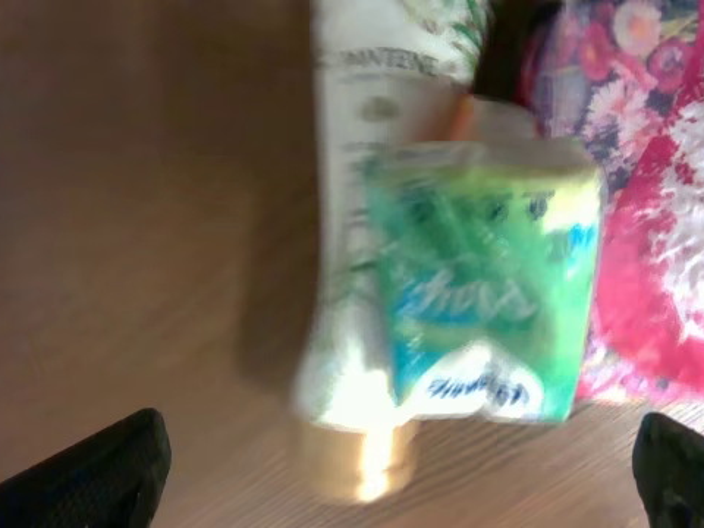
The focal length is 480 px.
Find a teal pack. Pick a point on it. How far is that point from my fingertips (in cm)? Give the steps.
Where the fingertips would meet: pixel (398, 437), depth ≈ 9.5 cm
Teal pack: pixel (486, 210), depth ≈ 11.2 cm
Forward = object depth - fingertip depth = 11.2 - 9.5 = 1.7 cm
Right of the fingertips ≈ 2.1 cm
Down from the fingertips ≈ -4.7 cm
Total distance = sqrt(forward^2 + right^2 + down^2) = sqrt(1.7^2 + 2.1^2 + (-4.7)^2) = 5.4 cm
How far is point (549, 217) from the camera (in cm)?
11.1
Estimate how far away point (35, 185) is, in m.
0.197
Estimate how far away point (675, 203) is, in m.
0.138
